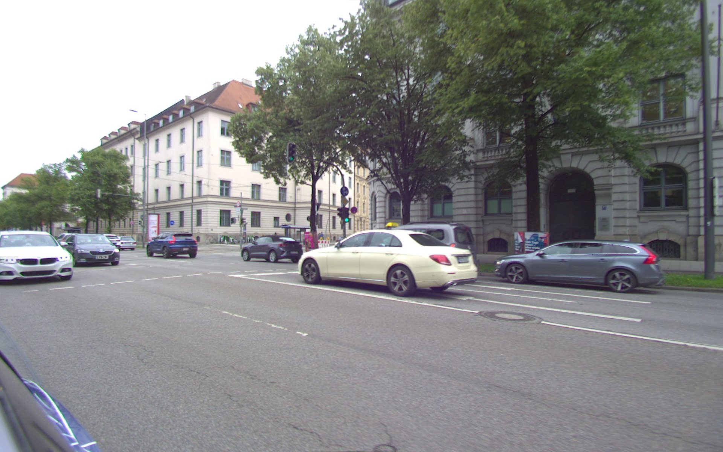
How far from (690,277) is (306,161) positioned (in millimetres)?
19514

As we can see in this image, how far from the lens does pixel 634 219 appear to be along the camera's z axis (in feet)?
65.5

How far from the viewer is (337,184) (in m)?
71.2

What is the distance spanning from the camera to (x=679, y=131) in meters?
18.9

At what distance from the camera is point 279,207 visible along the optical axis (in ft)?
197

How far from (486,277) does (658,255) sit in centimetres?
570

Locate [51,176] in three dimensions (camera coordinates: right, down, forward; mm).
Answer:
(-60776, -9259, 75002)

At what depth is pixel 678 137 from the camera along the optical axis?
18495mm

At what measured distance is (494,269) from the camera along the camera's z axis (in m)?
7.97

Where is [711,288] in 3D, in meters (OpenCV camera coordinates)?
(10.18, 1.77, 10.77)

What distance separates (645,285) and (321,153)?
17260mm

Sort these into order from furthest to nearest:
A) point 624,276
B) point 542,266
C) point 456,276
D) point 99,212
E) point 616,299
point 99,212, point 542,266, point 624,276, point 616,299, point 456,276

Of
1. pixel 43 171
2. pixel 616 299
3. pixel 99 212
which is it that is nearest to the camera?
pixel 616 299

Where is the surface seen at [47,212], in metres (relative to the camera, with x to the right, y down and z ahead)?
(-57.95, -2.24, 70.53)

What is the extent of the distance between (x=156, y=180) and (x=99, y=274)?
55.5 metres

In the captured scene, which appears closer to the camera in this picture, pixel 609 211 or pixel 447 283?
pixel 447 283

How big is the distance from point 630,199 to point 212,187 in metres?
46.7

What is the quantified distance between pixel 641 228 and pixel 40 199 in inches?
3746

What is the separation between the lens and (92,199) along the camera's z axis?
4869 centimetres

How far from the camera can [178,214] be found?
187ft

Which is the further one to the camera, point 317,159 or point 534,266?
point 317,159

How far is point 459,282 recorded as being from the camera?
7.28 metres

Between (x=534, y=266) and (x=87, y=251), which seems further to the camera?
(x=87, y=251)
